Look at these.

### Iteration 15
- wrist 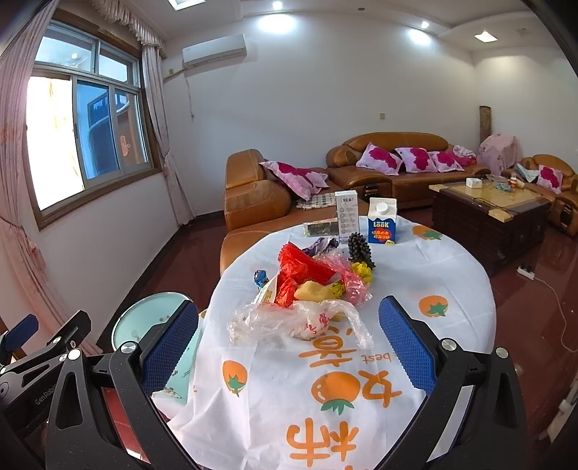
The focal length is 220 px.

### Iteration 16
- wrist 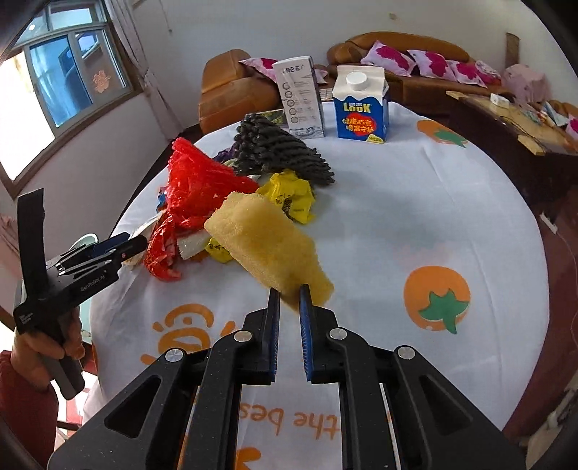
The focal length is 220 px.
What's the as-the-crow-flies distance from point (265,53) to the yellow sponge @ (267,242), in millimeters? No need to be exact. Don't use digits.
Two thousand six hundred eighty-five millimetres.
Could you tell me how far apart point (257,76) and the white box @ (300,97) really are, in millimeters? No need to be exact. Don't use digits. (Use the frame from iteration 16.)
One thousand two hundred sixty-seven millimetres.
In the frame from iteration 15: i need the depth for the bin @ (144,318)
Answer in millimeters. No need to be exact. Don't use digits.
Four hundred fifty-six millimetres.
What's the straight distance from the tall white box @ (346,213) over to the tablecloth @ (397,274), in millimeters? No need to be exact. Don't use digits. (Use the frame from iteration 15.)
One hundred ninety-eight millimetres.
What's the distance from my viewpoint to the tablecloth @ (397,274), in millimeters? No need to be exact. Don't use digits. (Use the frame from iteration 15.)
Four hundred eight millimetres.
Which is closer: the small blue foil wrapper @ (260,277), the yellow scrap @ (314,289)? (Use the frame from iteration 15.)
The yellow scrap.
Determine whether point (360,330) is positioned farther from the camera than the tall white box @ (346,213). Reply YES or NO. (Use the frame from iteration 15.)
NO.
